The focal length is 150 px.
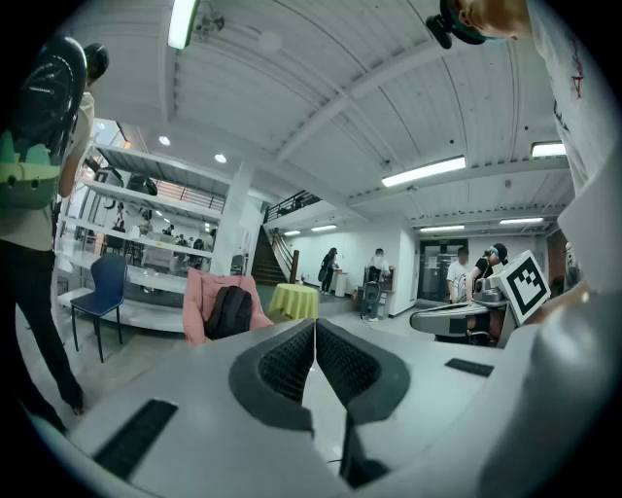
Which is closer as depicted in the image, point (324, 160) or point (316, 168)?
point (324, 160)

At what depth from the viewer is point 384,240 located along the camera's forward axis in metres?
3.914

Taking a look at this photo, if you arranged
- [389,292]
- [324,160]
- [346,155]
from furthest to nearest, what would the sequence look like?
[389,292] → [324,160] → [346,155]

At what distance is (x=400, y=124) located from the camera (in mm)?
1336

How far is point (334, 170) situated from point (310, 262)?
401.2cm

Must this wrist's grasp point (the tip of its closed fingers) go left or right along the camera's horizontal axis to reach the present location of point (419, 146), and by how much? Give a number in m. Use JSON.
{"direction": "right", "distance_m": 1.496}

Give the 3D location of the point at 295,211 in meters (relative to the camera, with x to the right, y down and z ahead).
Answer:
(-0.643, -1.358, 5.444)

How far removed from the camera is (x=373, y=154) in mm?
1984

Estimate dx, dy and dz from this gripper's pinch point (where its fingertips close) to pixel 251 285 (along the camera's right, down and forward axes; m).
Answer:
(-0.622, 0.327, 1.265)

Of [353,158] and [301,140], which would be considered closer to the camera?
[301,140]

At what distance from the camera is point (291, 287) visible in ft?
6.849

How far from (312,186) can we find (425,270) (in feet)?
17.541

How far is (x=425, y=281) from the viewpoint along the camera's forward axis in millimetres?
4854

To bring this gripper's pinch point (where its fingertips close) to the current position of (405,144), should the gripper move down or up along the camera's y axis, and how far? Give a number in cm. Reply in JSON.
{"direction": "up", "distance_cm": 150.8}

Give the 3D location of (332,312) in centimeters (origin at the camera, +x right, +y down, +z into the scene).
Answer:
(49.0, 161.2, 342.1)

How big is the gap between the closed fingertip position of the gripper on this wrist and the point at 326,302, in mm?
3604

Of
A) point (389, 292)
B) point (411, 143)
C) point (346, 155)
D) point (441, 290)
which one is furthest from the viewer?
point (441, 290)

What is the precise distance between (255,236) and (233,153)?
2540mm

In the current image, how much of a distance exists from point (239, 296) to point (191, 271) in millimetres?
502

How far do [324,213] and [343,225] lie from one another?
3.466ft

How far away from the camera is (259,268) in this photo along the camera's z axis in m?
4.605

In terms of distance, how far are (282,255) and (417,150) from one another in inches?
208.53

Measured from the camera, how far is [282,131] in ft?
5.986

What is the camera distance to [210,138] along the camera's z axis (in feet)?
5.398

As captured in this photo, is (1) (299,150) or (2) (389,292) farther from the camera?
(2) (389,292)

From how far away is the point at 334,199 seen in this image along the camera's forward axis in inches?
130.77

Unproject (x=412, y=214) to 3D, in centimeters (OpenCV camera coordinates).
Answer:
(283.2, -93.7, 366.6)
